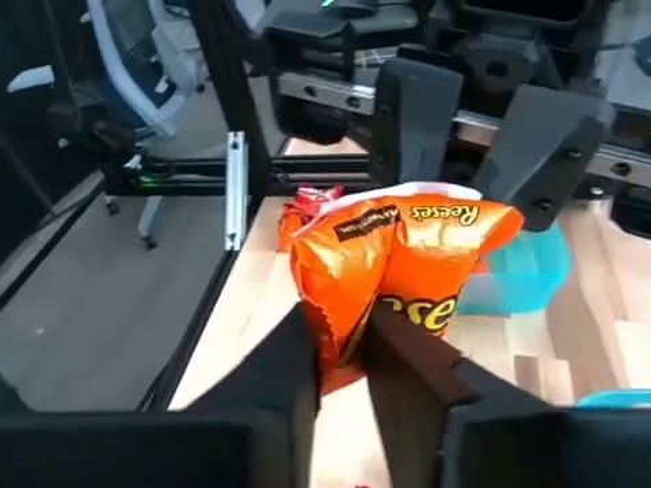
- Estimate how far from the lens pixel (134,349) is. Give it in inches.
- Looks like 60.7 in.
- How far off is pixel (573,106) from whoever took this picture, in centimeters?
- 14.2 cm from the camera.
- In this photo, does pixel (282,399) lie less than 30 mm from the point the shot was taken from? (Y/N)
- N
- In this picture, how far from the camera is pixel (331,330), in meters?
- Somewhere near 0.093 m.
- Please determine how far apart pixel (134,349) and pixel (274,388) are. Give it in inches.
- It comes to 65.6 in.
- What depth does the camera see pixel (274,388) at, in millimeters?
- 63 mm or so.
